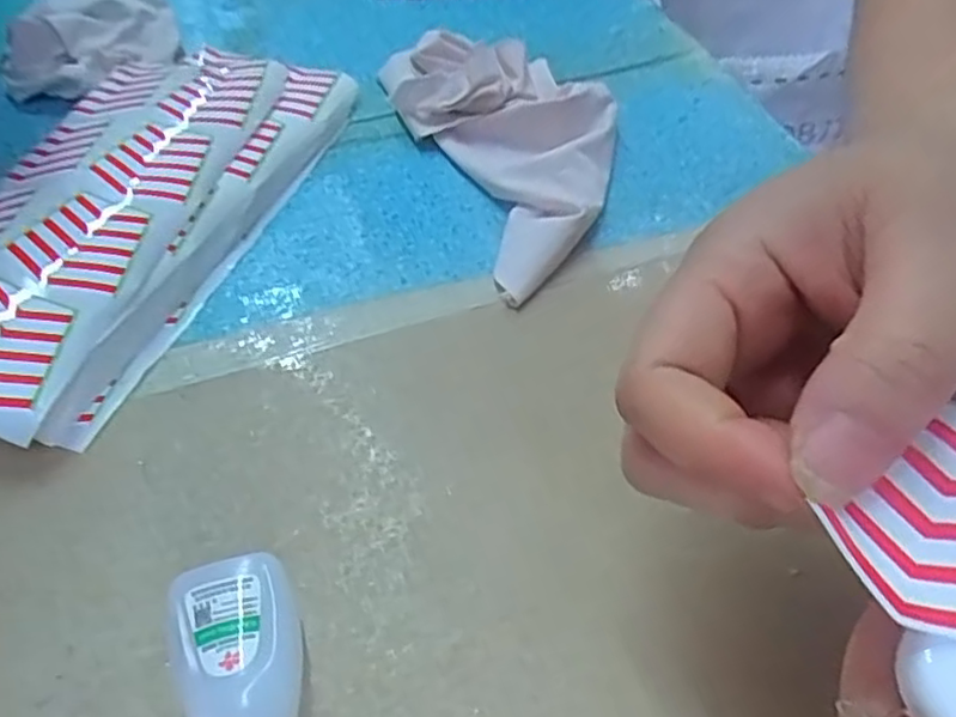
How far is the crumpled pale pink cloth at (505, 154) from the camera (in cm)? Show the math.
Edge pixels: (422, 35), (557, 270)
True span ~ 12.1 cm
Span in the image = sqrt((557 - 422)**2 + (270 - 35)**2) = 271 px
Focal length ~ 760 px
Depth = focal length * true span / span in the image = 760 * 12.1 / 271 = 33.9 cm
